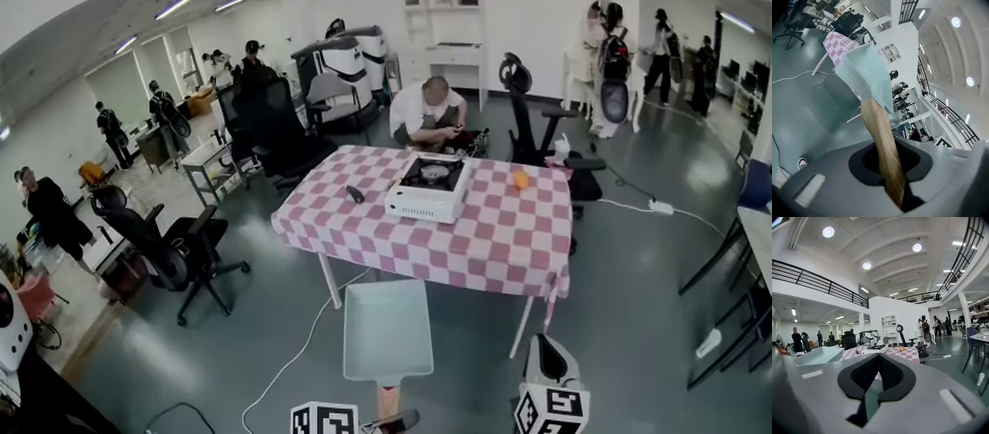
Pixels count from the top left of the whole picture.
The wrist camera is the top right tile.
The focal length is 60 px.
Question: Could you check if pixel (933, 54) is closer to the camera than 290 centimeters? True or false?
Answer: False.

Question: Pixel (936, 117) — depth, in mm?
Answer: 3018 millimeters.

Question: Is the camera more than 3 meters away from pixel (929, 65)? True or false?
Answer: True.

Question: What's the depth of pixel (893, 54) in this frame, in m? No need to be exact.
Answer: 2.93 meters.

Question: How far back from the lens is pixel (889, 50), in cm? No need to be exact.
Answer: 282 centimeters.

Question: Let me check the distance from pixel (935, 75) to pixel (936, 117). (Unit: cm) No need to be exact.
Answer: 648 centimeters.

